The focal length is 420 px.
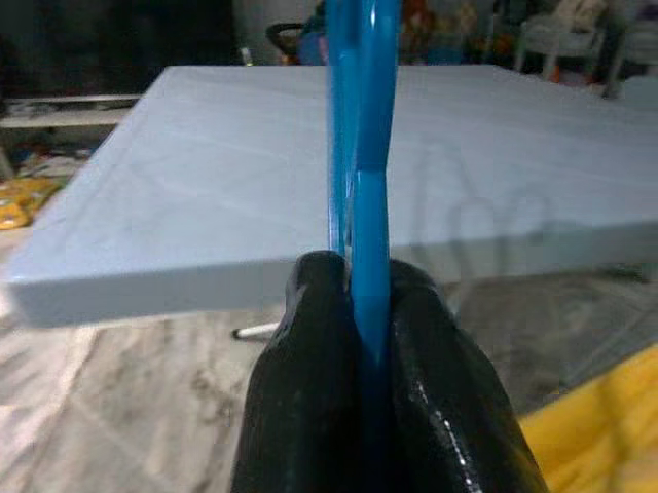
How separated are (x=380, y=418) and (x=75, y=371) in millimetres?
1234

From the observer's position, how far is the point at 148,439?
0.91 m

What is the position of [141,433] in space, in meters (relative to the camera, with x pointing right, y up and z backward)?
(-0.425, -0.420, -0.924)

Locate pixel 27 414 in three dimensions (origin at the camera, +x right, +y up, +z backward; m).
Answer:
(-0.702, -0.390, -0.959)

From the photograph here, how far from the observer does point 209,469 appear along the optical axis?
0.86 meters

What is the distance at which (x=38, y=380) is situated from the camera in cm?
103.8

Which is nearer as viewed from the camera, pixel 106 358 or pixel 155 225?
pixel 155 225

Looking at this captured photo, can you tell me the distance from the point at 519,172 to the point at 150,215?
0.34m

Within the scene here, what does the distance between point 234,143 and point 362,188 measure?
0.42 m

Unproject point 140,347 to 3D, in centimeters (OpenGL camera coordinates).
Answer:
(-52.3, -28.0, -113.3)

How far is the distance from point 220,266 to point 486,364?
0.23m

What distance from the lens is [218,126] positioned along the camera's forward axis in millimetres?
521

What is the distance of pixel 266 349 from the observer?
2.68 inches

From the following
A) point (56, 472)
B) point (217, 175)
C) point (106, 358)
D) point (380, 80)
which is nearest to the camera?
point (380, 80)

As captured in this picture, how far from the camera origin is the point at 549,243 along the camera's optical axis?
0.32 metres

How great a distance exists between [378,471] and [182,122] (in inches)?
21.24

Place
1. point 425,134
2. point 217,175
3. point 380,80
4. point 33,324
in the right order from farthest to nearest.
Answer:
point 425,134, point 217,175, point 33,324, point 380,80

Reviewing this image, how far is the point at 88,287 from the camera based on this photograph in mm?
257

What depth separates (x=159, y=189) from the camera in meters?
0.36

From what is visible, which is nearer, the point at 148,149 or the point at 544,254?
the point at 544,254

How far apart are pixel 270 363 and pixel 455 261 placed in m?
0.26

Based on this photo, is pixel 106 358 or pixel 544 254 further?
pixel 106 358

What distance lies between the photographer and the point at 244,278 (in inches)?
11.11
